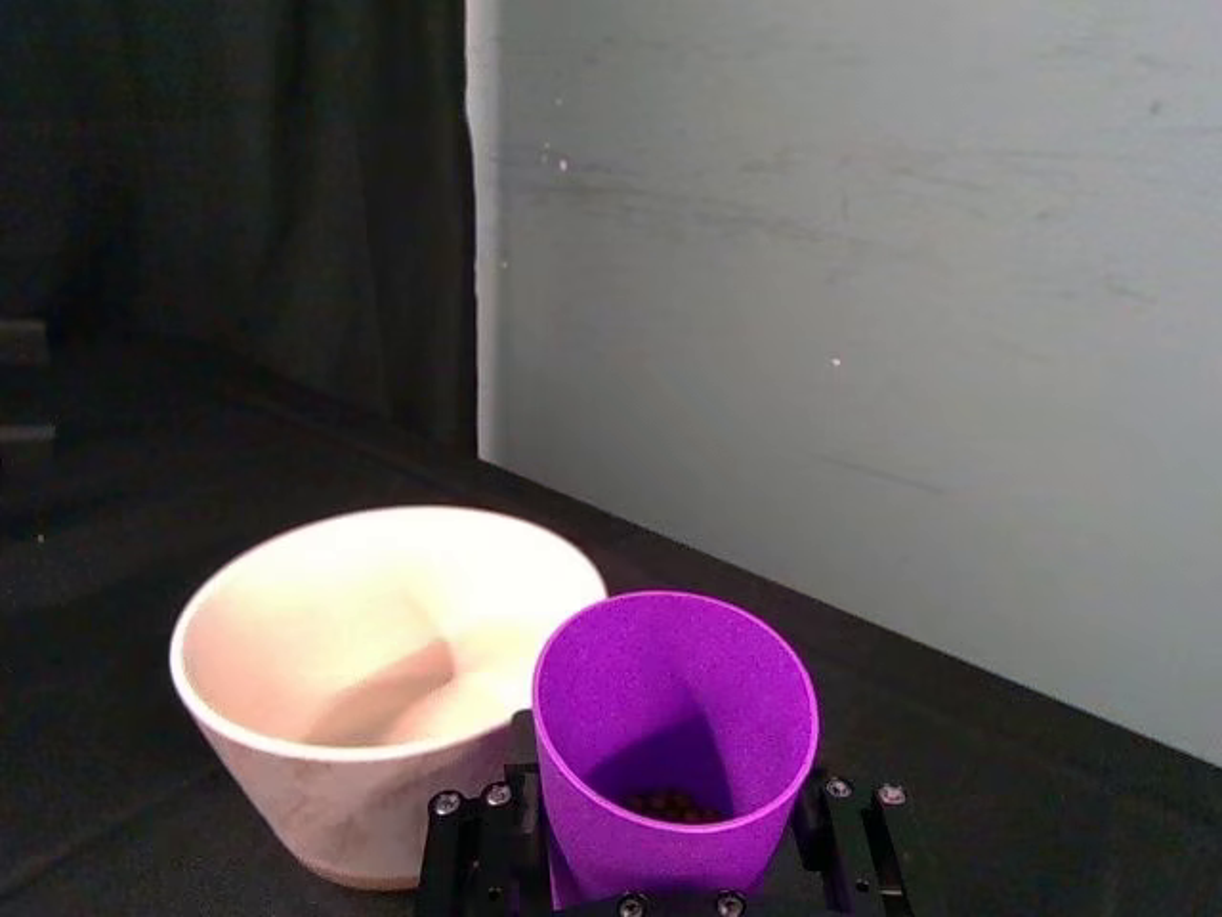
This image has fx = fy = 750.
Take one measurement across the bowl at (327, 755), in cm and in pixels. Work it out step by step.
True span ≈ 12.8 cm
Opposite edges: (250, 799), (507, 516)
Span in pixels = √((507 − 250)² + (799 − 516)²) = 382 px
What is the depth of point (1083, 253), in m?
0.54
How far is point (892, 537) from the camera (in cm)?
69.6
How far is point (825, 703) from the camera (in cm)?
31.9
